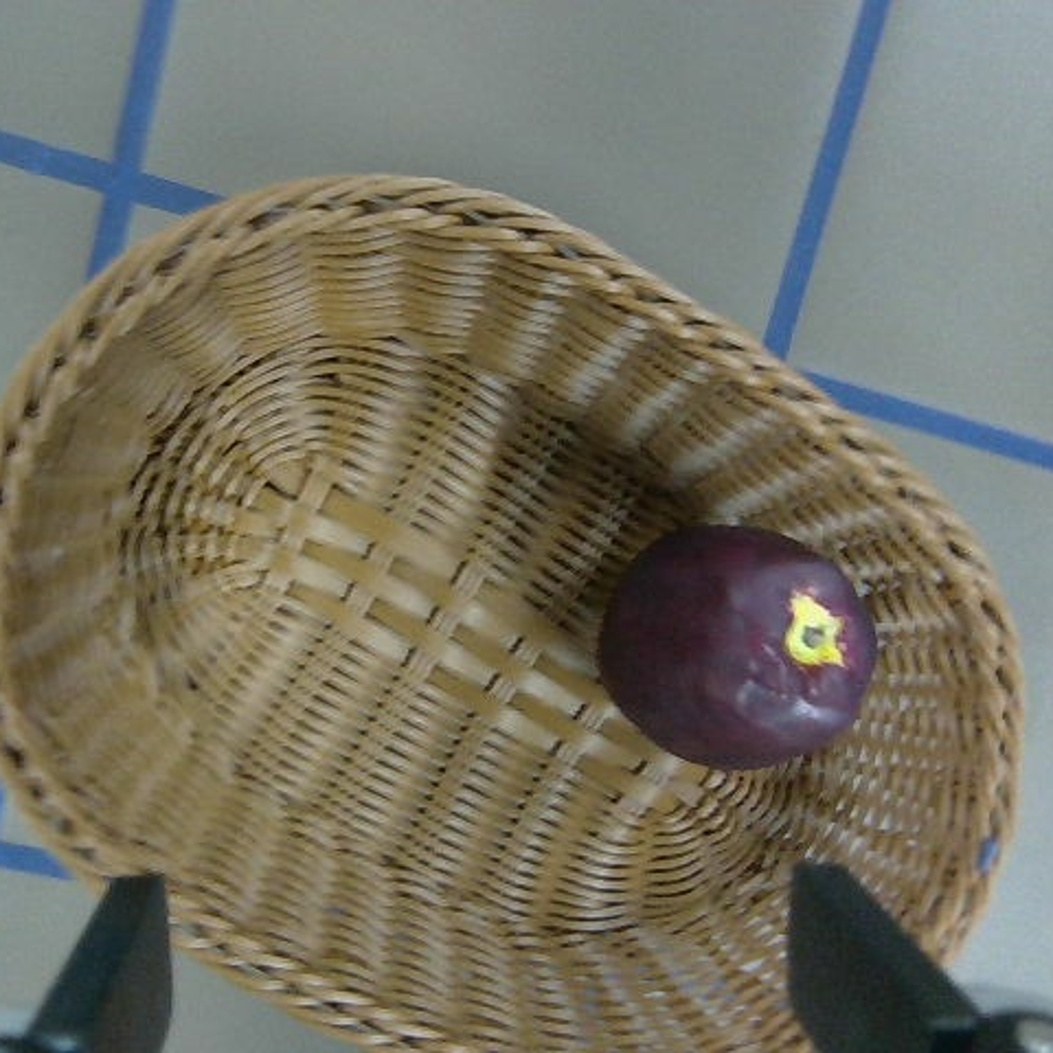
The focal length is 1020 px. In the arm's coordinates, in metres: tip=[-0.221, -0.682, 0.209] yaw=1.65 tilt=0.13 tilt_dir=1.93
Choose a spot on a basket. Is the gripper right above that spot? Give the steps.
Basket: at (321, 481)
Going straight down, the gripper lands at: (361, 653)
Offset right in the picture ≈ -0.012 m
Offset up in the picture ≈ 0.059 m
Picture right, in the arm's axes = (cos(yaw), sin(yaw)) = (cos(1.65), sin(1.65)) = (-0.079, 0.997)
Picture up, in the arm's axes = (-sin(yaw), cos(yaw)) = (-0.997, -0.079)
Move = offset right · picture right + offset up · picture up = -0.012 · (-0.079, 0.997) + 0.059 · (-0.997, -0.079) = (-0.058, -0.017) m
Goal = tip + move = (-0.221, -0.682) + (-0.058, -0.017) = (-0.279, -0.699) m
Length of the move = √((-0.058)² + (-0.017)²) = 0.060 m
Lined up (within 0.02 m)? 0.060 ≥ 0.02, so no
